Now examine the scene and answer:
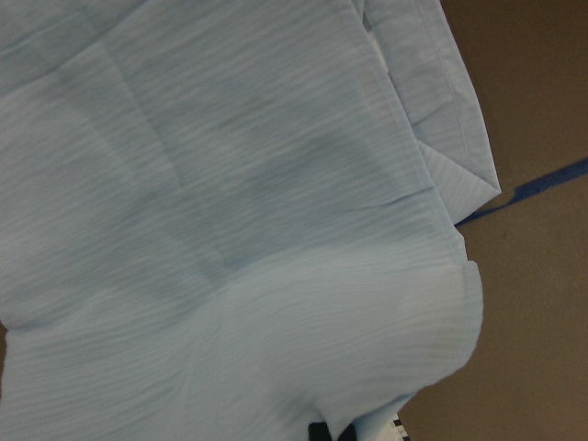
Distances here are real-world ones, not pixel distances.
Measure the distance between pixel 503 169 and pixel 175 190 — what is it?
211 mm

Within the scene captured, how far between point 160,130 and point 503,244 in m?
0.24

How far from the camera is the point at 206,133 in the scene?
0.880 feet

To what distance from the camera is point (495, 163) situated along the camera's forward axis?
0.884 ft

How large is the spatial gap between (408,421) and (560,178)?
215mm

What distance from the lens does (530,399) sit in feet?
1.06

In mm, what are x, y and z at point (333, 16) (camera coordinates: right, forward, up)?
(22, 246, 117)

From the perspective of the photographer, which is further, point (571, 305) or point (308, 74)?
point (571, 305)

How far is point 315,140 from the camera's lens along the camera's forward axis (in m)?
0.26

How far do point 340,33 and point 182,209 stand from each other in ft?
0.48

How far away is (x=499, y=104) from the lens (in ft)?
0.85

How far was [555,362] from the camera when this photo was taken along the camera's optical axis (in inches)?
12.29

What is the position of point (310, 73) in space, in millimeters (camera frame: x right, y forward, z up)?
(9, 254, 87)

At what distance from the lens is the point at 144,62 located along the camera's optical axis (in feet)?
0.85

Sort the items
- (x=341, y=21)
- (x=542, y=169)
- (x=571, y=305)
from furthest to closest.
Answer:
1. (x=571, y=305)
2. (x=542, y=169)
3. (x=341, y=21)

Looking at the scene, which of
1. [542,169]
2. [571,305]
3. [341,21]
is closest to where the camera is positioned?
[341,21]

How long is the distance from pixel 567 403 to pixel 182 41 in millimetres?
377

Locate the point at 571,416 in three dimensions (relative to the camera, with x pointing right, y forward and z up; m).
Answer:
(0.214, 0.326, -0.153)

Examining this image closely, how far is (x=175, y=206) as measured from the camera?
0.28 m

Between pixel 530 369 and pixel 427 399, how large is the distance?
79 millimetres

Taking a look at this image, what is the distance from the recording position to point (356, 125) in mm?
261

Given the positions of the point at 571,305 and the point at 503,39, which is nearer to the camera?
the point at 503,39

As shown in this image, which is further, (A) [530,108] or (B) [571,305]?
(B) [571,305]
